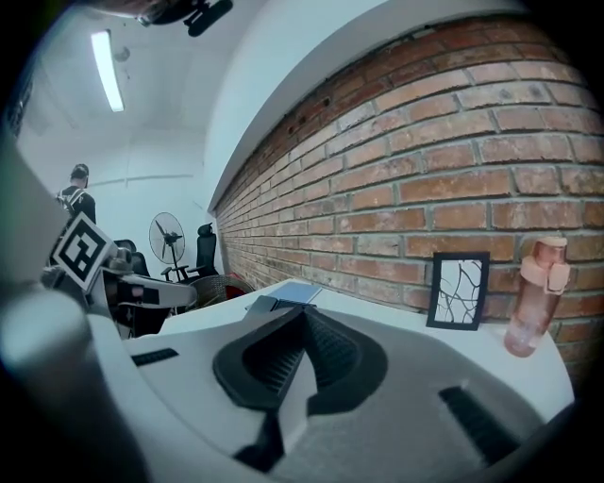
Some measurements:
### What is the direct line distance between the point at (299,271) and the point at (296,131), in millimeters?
559 millimeters

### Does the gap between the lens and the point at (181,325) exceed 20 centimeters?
yes

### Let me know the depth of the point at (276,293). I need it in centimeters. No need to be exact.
46 centimeters

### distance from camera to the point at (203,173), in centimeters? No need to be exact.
221 centimeters

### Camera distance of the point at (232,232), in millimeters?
1359 millimeters

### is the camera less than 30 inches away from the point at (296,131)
yes

